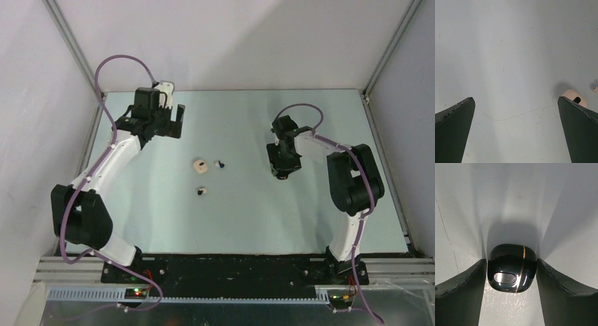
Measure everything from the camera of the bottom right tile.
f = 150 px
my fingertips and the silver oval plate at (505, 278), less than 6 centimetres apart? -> yes
